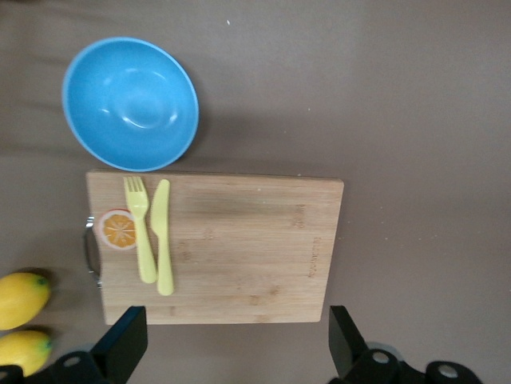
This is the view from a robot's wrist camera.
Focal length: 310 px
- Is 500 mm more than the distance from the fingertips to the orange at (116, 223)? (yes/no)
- Yes.
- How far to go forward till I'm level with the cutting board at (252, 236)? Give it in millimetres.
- The axial distance from the jaws to the cutting board is 266 mm.
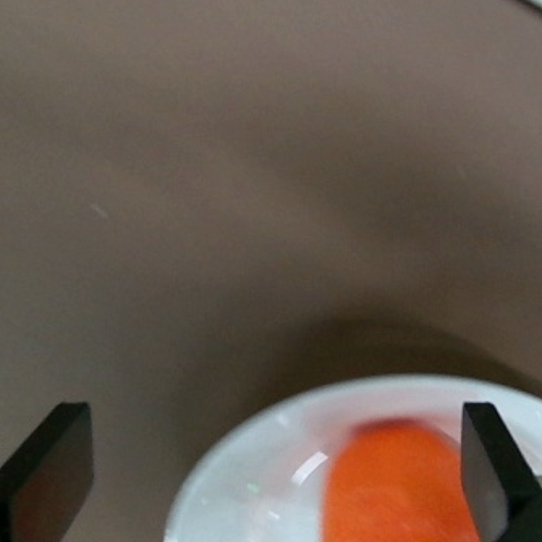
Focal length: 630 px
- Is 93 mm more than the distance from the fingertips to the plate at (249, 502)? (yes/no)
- No.
